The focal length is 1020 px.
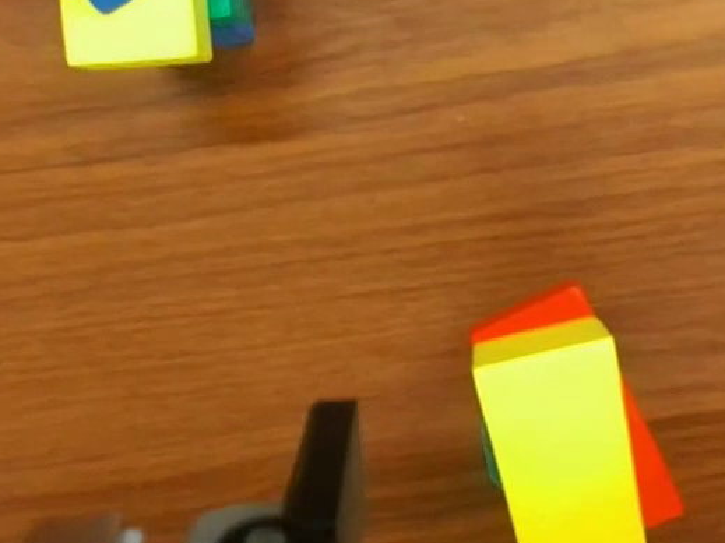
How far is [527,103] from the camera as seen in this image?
11.74 inches

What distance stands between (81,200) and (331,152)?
7.7 centimetres

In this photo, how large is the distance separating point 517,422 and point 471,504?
0.318ft

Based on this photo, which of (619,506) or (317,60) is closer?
(619,506)

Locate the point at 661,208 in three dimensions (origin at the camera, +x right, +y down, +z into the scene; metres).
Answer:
(0.089, -0.019, 0.298)

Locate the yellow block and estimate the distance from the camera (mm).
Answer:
[566, 457], 233 mm

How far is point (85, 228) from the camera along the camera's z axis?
0.321 metres

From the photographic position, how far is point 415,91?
0.989 ft

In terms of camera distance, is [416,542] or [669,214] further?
[416,542]

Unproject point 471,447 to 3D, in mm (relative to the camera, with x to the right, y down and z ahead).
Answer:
(34, 55, 316)

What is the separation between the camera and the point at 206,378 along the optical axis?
0.323m

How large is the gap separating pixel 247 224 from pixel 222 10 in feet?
0.240

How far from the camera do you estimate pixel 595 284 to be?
30.4 centimetres

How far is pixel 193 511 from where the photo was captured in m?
0.330

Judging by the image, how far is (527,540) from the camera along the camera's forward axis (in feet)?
0.798

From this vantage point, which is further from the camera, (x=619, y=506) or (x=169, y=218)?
(x=169, y=218)

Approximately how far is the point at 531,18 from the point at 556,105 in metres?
0.025

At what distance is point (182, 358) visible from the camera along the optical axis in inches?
12.72
